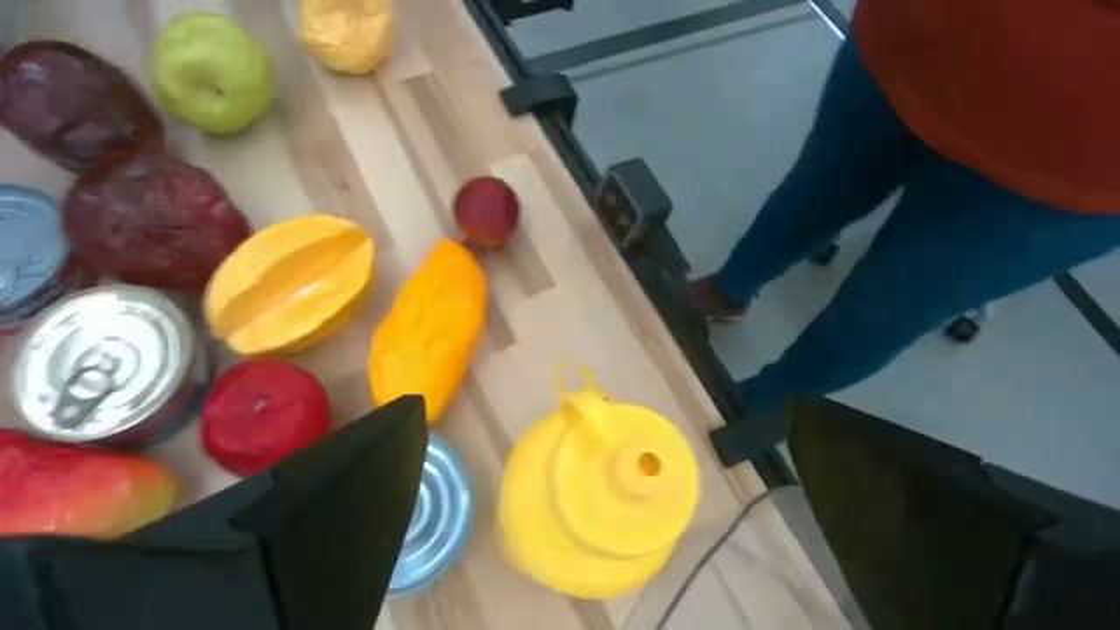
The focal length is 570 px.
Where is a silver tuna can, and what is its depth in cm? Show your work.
Position in the image: (111, 366)
Edges: (103, 445), (121, 285)
Apparent size = √((121 - 103)² + (445 - 285)²) = 161 px
True size ≈ 8.7 cm
Depth = focal length · true size / apparent size = 570 · 8.7 / 161 = 30.8 cm
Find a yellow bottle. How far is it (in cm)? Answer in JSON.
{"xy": [601, 480], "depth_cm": 16.9}
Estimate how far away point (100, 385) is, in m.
0.294
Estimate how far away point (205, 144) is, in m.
0.400
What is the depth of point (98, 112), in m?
0.341
